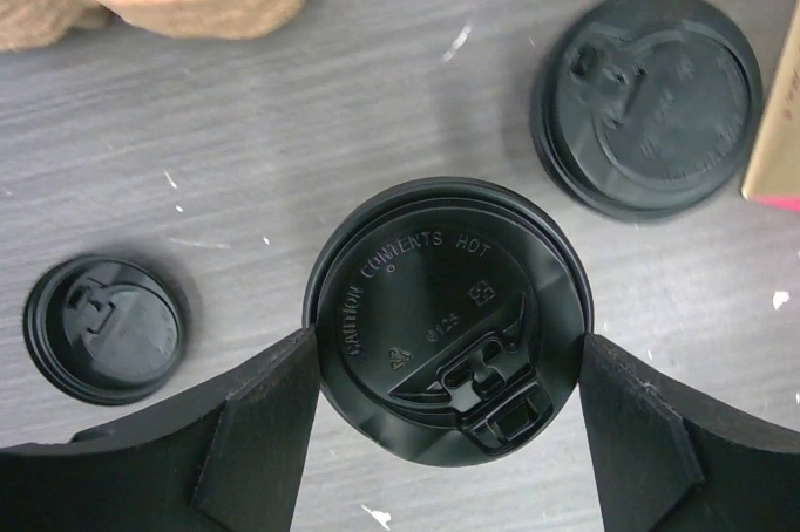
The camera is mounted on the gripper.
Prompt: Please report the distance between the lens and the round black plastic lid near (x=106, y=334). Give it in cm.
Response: Around 30.7 centimeters.

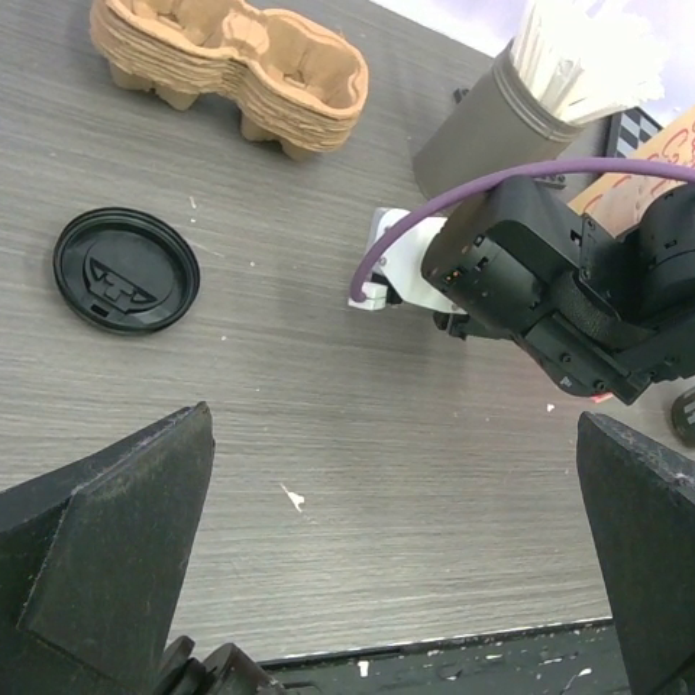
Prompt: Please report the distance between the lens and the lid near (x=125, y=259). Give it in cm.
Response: Around 43.3 centimeters.

